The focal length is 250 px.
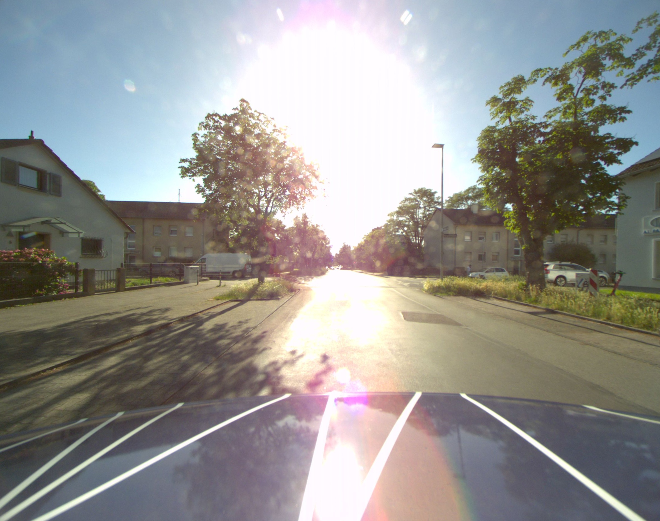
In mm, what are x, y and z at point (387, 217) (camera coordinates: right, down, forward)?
(10917, -8135, 48379)

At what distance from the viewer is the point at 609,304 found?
6926mm

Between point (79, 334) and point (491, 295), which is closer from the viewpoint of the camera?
point (79, 334)

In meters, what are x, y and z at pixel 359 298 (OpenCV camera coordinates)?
(1.35, 1.75, 11.55)

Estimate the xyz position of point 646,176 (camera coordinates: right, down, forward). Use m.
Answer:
(15.71, -4.18, 12.45)

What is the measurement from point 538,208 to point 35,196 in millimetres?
19299

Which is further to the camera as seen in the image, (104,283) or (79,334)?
(104,283)

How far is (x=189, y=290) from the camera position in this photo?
13.1 metres

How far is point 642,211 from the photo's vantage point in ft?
41.1

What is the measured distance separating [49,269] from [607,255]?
5589cm

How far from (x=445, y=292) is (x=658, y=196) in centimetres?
1103

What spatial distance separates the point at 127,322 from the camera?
655cm

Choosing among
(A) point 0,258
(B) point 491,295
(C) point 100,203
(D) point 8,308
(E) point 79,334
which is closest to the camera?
(E) point 79,334

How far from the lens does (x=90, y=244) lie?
14164mm

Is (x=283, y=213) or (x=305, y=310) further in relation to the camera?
(x=283, y=213)

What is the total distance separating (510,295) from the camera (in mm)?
10329

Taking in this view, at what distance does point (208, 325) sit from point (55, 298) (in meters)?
6.72

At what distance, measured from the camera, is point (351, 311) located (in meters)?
8.60

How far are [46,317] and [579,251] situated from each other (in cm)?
4377

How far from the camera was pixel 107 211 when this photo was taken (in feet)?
43.8

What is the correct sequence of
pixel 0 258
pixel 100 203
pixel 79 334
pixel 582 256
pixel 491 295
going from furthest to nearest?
1. pixel 582 256
2. pixel 100 203
3. pixel 491 295
4. pixel 0 258
5. pixel 79 334

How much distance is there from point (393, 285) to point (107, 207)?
18049 millimetres

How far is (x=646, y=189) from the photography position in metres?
12.5
